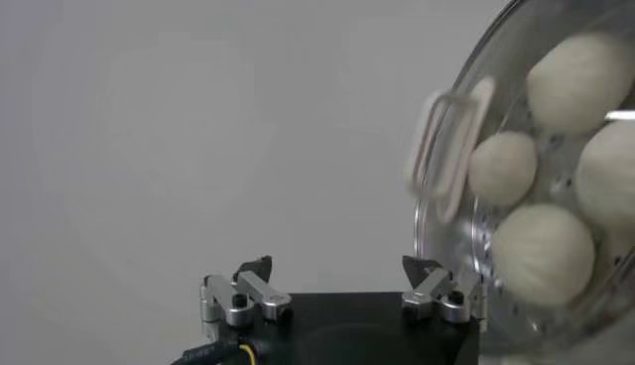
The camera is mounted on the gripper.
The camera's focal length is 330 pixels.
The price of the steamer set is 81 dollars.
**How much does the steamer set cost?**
The steamer set costs 81 dollars.

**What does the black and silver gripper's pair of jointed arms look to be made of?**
Metal, by the look of it

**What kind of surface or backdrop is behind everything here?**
It's a plain, light grey surface.

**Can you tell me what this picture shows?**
A robot gripper with open jaws is at the bottom of the view, and on the right is a round steamer-like container holding several pale, round buns.

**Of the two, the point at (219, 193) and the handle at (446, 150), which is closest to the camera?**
the handle at (446, 150)

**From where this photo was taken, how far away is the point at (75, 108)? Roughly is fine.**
0.58 meters

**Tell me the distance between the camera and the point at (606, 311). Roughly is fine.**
0.22 meters

